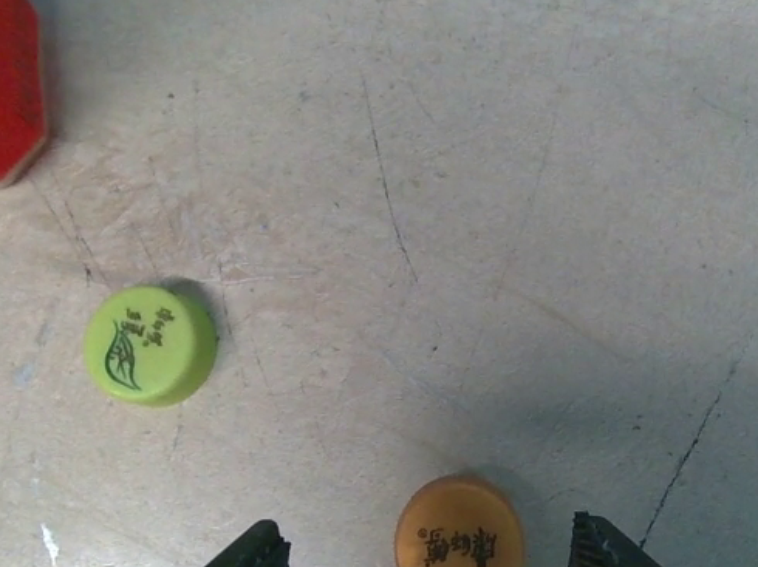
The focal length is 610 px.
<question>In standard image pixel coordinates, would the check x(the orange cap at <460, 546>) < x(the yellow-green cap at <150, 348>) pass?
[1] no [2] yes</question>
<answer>1</answer>
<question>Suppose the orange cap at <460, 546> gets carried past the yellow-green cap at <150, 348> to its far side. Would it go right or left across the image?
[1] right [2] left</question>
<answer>2</answer>
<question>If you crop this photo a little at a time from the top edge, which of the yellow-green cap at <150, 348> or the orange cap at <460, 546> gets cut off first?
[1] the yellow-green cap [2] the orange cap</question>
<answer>1</answer>
